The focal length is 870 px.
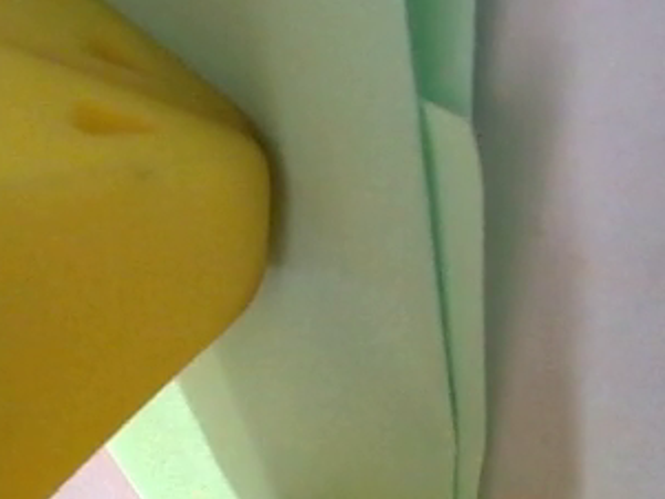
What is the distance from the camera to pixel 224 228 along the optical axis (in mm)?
61

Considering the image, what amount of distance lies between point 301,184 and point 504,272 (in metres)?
0.017

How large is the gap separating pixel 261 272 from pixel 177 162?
16 millimetres

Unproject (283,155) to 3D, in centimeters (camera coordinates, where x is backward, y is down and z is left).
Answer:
(-6.6, -0.7, 0.4)

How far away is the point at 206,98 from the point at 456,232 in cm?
2.2

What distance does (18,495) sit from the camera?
0.056 m

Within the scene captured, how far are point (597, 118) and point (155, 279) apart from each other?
3.0cm

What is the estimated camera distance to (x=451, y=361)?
0.065m

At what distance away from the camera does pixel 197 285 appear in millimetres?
62

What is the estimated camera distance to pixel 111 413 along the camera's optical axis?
0.060 meters

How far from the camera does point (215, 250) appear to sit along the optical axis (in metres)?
0.062

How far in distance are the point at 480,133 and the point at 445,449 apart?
0.085 ft

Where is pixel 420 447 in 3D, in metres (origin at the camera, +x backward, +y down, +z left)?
(-0.069, 0.016, -0.007)

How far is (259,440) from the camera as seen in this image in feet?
0.274

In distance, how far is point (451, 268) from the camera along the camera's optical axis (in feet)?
0.201

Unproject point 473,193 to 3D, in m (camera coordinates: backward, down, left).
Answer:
(-0.058, -0.004, -0.009)

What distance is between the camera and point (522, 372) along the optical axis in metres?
0.062

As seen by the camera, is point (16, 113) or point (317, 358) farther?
point (317, 358)

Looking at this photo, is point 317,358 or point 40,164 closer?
point 40,164
